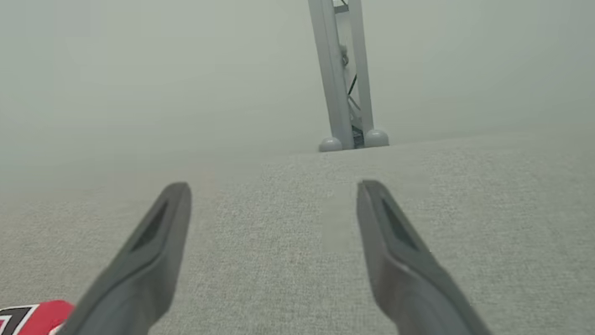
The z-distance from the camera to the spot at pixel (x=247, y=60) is 64.8 centimeters.
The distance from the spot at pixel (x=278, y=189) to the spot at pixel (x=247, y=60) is 35.7 centimeters.
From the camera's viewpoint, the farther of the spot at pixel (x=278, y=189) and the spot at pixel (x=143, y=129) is the spot at pixel (x=143, y=129).
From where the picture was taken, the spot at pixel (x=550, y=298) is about 21.8 centimeters away.
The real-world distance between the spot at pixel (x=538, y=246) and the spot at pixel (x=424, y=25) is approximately 43.4 centimeters.
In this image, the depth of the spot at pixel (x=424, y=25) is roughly 60.2 centimeters.
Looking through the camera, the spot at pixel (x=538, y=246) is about 24.9 centimeters away.
